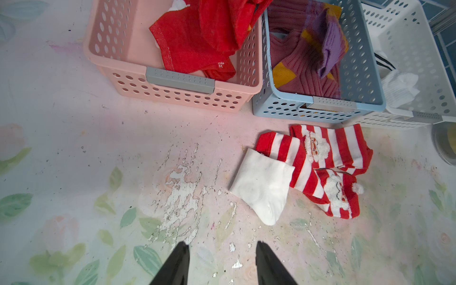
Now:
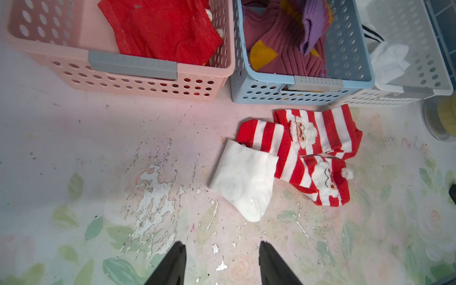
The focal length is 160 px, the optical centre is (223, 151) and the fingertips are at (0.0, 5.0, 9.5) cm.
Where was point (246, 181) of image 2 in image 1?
[264, 187]
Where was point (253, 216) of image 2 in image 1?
[269, 219]
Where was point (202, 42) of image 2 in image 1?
[233, 63]
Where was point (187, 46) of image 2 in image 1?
[219, 65]
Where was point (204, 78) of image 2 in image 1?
[234, 93]
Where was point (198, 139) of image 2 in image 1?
[221, 146]
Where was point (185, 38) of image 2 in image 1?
[218, 58]
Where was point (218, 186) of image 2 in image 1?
[238, 189]
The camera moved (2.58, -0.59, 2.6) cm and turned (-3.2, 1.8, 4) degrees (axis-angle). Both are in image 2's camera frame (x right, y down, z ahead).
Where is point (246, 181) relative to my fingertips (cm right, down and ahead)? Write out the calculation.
In image 1: (264, 187)
Lens distortion: small
Corrected for the turn = (264, 187) rotated by (3.2, -1.8, -4) degrees = (260, 175)
Disparity in x = 260 - 246 = 14 px
Pixels from centre = 260 - 223 = 37 px
Depth = (focal length * move right - pixels from centre * move ahead) / disparity = (160 * 2.58 - 37 * 2.6) / 14 = (412.8 - 96.2) / 14 = 316.6 / 14 = 22.6 cm
Right of the camera ~ 3.3 cm
Down from the camera ~ 3.9 cm
From the fingertips = (right, down, depth) - fingertips = (3.3, 3.9, 22.6) - (0.0, 5.0, 9.5) = (3.3, -1.1, 13.1) cm
If I closed now, would that point be between the fingertips? no
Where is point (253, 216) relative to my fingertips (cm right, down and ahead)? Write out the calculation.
In image 1: (269, 219)
Lens distortion: small
Corrected for the turn = (269, 219) rotated by (3.2, -1.8, -4) degrees = (267, 205)
Disparity in x = 267 - 253 = 14 px
Pixels from centre = 267 - 223 = 44 px
Depth = (focal length * move right - pixels from centre * move ahead) / disparity = (160 * 2.58 - 44 * 2.6) / 14 = (412.8 - 114.4) / 14 = 298.4 / 14 = 21.3 cm
Right of the camera ~ 4.1 cm
Down from the camera ~ 8.1 cm
From the fingertips = (right, down, depth) - fingertips = (4.1, 8.1, 21.3) - (0.0, 5.0, 9.5) = (4.1, 3.1, 11.8) cm
If I closed now, would that point be between the fingertips? no
